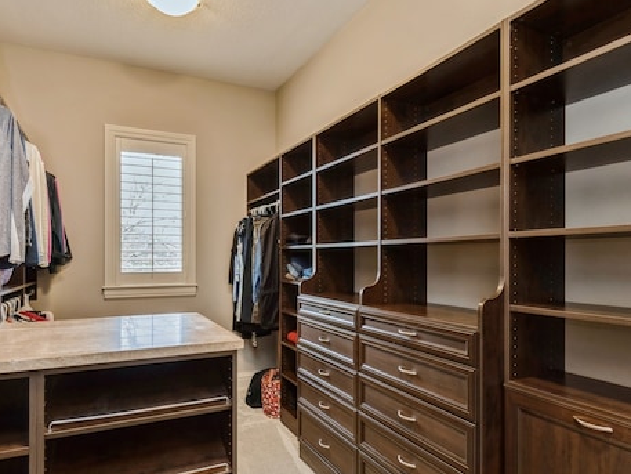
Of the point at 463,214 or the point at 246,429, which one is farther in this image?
the point at 246,429

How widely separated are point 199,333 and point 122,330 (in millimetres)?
300

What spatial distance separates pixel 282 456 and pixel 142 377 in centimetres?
156

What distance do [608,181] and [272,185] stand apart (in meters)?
2.91

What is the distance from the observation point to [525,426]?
1392 millimetres

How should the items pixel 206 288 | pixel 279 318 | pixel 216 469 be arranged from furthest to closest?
pixel 206 288
pixel 279 318
pixel 216 469

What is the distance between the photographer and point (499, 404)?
146 cm

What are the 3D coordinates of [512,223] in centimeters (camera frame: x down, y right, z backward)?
(-4, 69, -152)

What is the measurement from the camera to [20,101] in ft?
10.6

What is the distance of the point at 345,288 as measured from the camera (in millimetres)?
2892

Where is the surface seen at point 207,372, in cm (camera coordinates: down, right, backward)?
(50, -40, -146)

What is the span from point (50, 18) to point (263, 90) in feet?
6.31

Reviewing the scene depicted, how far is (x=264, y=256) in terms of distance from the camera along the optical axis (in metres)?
3.38

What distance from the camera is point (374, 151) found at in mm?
2385

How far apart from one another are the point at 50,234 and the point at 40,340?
1838mm

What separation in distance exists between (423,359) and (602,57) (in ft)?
3.80

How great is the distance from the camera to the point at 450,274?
2.14 meters

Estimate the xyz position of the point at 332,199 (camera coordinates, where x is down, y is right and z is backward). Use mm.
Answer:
(-248, 104, -2854)

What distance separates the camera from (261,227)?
136 inches

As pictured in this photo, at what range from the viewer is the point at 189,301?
3803 mm

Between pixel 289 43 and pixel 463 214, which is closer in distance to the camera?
pixel 463 214

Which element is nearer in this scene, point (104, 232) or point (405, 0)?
point (405, 0)

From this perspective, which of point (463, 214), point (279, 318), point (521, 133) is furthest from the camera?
point (279, 318)
